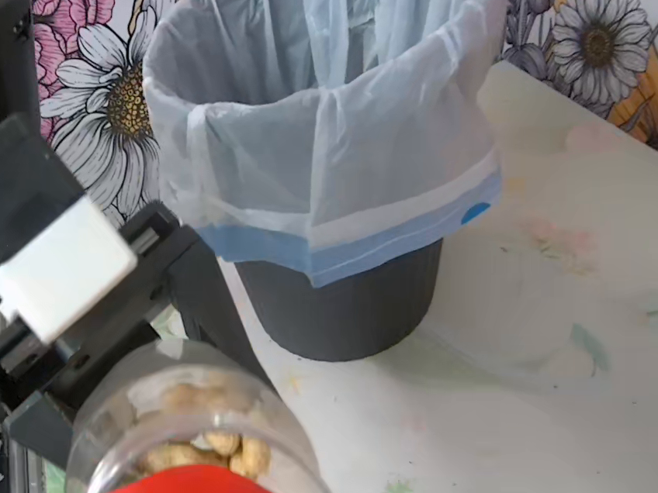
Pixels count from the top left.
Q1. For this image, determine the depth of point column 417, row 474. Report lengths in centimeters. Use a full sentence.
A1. Seen from the camera, point column 417, row 474 lies at a depth of 43.9 centimeters.

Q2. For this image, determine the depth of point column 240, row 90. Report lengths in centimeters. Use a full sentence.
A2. Seen from the camera, point column 240, row 90 lies at a depth of 50.3 centimeters.

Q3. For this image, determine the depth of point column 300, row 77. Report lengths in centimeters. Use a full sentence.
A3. Seen from the camera, point column 300, row 77 lies at a depth of 52.2 centimeters.

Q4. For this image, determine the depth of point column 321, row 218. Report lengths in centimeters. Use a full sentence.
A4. Seen from the camera, point column 321, row 218 lies at a depth of 32.6 centimeters.

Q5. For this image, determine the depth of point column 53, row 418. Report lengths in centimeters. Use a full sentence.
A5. Seen from the camera, point column 53, row 418 lies at a depth of 16.5 centimeters.

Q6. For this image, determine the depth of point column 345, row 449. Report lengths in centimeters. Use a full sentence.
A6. Seen from the camera, point column 345, row 449 lies at a depth of 45.8 centimeters.

